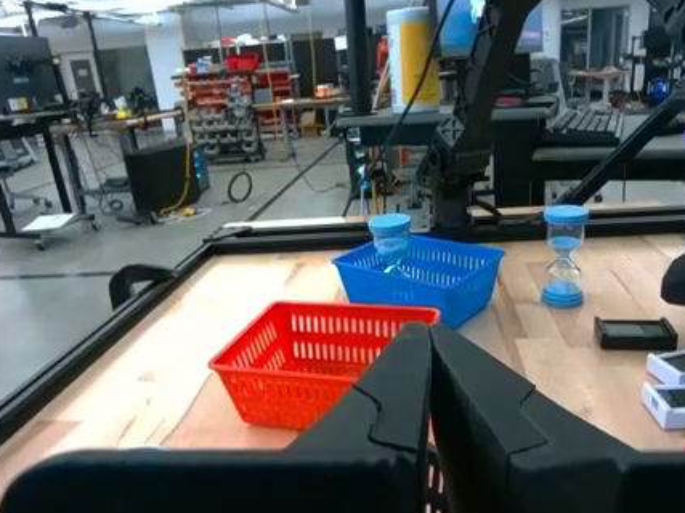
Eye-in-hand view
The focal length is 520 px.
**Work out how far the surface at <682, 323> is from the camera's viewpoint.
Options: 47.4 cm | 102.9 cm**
47.4 cm

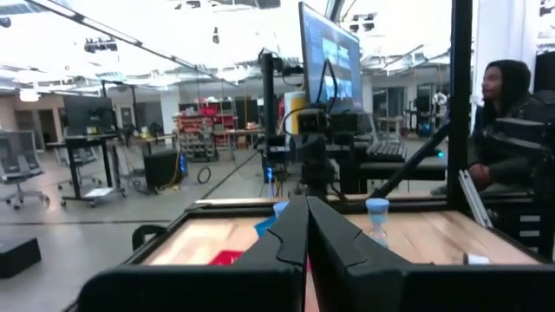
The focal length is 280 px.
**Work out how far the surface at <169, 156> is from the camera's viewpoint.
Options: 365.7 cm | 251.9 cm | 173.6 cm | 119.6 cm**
365.7 cm

